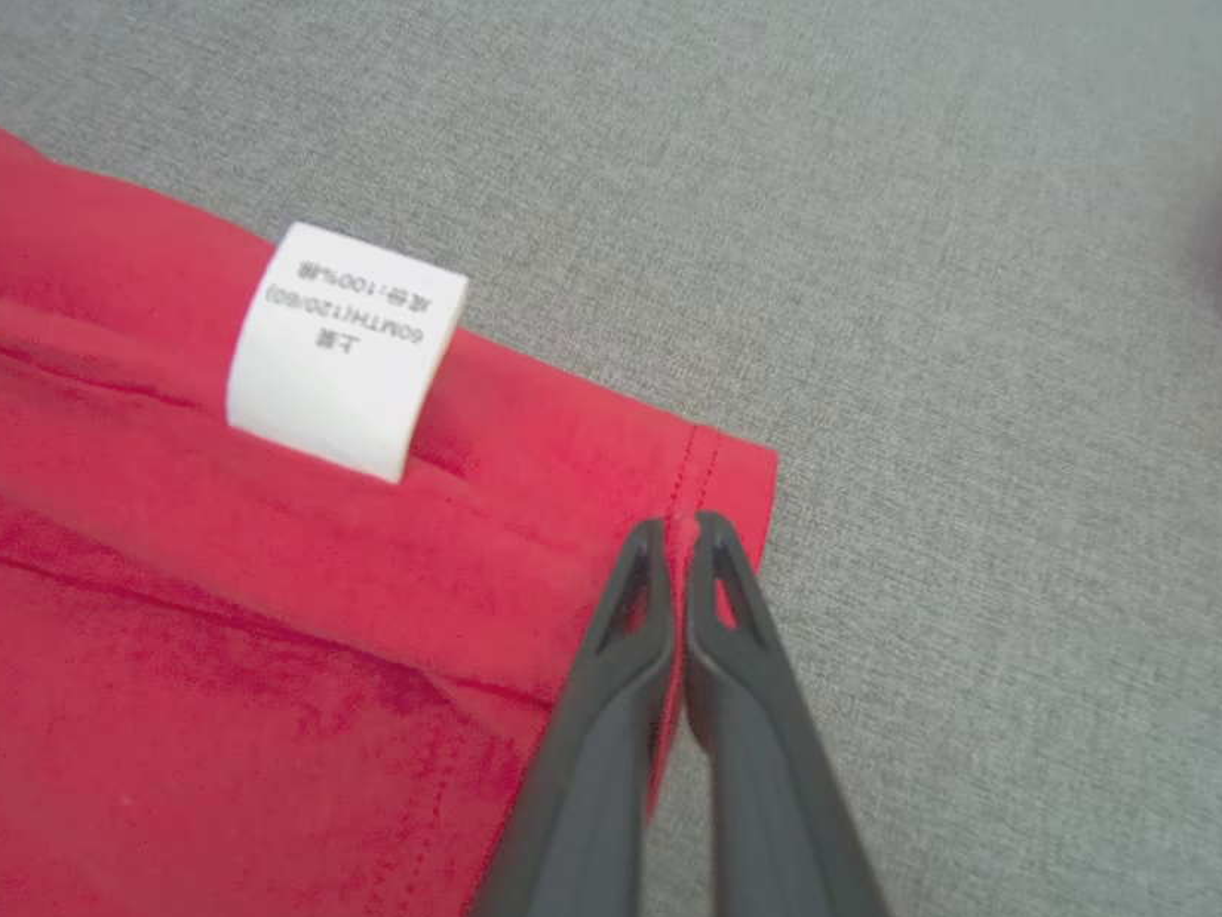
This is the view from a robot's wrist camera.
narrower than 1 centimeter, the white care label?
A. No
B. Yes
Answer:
A
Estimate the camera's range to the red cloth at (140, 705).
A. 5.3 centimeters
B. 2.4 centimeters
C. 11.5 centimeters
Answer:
C
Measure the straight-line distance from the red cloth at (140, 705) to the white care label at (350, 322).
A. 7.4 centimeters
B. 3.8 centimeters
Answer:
A
